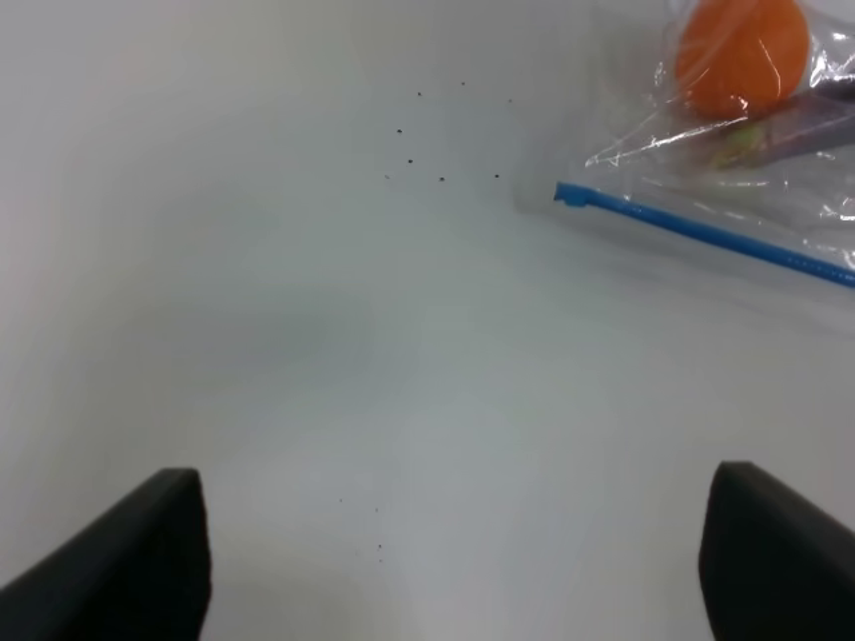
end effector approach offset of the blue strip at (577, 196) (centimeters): 41.4
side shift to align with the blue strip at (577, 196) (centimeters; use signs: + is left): -9.2
